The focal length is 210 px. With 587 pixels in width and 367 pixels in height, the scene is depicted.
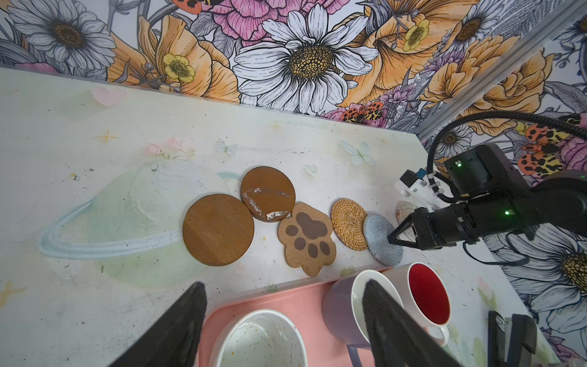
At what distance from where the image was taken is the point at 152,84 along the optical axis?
45.2 cm

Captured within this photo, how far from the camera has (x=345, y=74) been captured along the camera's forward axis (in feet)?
1.751

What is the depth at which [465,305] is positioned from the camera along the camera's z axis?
17.63 inches

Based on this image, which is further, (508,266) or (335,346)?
(508,266)

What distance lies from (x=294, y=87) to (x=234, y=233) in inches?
14.79

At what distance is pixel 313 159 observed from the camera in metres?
0.502

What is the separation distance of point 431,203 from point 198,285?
445mm

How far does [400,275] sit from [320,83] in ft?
1.443

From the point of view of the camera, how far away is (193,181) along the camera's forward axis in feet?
1.184

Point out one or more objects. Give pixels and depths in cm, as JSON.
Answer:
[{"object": "pink tray", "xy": [279, 298], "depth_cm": 31.6}]

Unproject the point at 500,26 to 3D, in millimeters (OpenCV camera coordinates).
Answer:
(540, -352, 517)

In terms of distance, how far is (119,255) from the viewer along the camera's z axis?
27.3 cm

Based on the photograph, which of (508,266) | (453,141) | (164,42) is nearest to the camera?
(164,42)

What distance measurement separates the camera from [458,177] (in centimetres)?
33.0

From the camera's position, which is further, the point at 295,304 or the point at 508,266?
the point at 508,266

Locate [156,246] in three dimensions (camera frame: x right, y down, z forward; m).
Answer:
(-0.184, 0.092, 0.294)

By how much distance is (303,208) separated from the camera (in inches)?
16.24

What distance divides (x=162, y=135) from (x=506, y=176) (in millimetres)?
555
